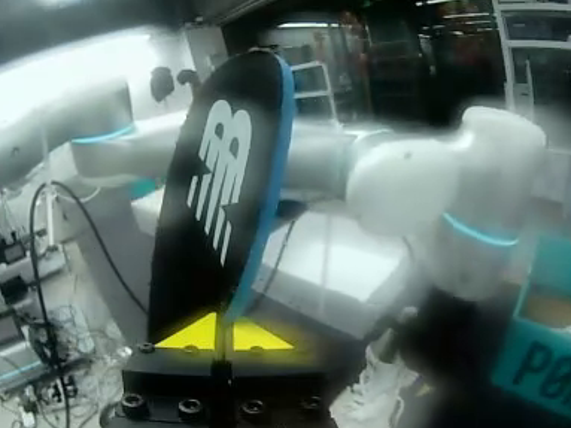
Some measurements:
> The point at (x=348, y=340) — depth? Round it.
Somewhere near 61 cm.
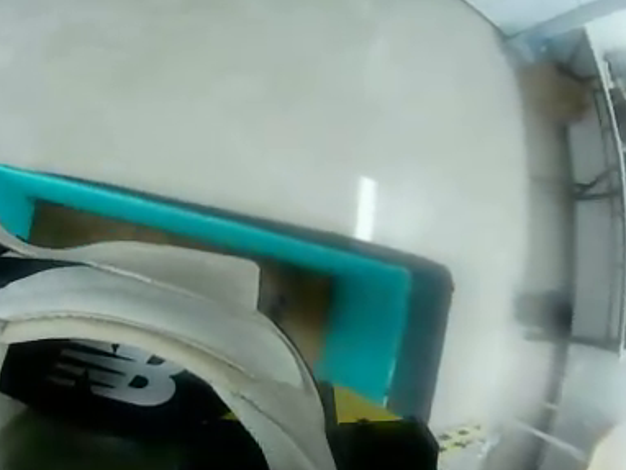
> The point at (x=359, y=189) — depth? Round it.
Somewhere near 141 cm.
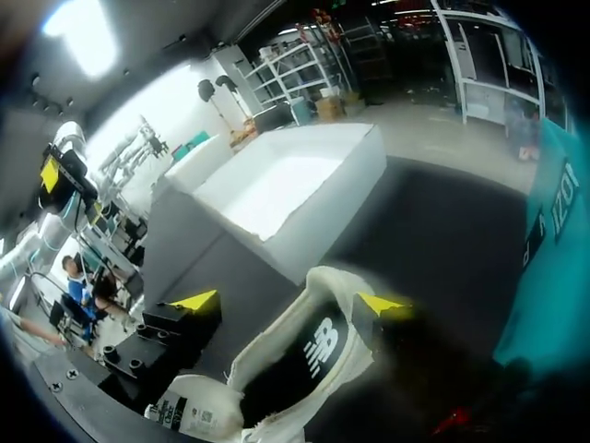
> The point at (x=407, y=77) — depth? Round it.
Somewhere near 246 cm.
